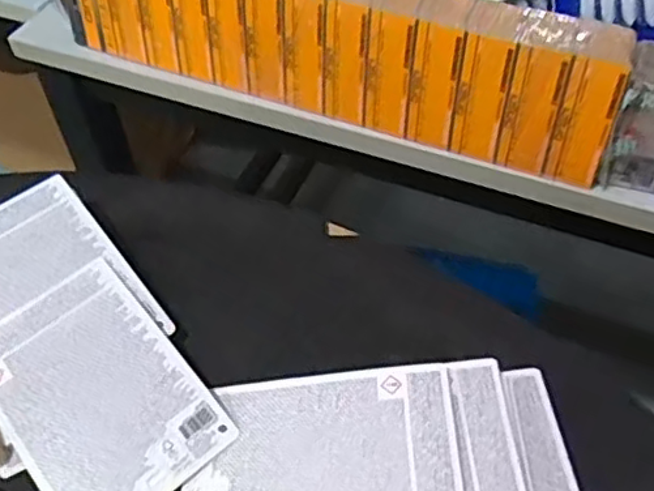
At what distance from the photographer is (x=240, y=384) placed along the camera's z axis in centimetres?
49.1

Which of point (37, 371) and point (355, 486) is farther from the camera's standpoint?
point (37, 371)

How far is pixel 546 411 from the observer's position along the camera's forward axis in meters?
0.466

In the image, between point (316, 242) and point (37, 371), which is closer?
point (37, 371)

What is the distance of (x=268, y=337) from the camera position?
511 millimetres

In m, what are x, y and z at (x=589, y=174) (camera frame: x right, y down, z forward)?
(0.204, -0.056, 0.579)

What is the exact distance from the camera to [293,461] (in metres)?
0.450

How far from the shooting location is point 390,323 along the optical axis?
51.5 centimetres

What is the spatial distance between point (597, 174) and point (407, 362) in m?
0.230

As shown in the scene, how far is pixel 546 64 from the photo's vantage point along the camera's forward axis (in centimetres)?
52.7

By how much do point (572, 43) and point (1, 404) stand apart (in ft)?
1.493

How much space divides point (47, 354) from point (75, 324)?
26 millimetres

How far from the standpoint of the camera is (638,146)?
1.811 feet

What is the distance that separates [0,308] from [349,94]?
1.073ft

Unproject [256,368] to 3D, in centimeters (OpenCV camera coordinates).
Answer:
(-4.8, 8.3, 49.5)

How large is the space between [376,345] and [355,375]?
0.030 m

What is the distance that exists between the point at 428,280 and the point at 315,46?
220 mm

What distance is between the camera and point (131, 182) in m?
0.620

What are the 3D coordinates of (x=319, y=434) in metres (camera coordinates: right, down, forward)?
(-0.005, 0.116, 0.457)

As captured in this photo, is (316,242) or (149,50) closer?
(316,242)

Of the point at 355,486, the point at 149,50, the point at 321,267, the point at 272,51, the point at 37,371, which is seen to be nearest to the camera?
the point at 355,486

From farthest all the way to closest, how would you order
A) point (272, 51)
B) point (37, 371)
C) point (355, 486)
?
point (272, 51) > point (37, 371) > point (355, 486)

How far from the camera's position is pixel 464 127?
0.597 m
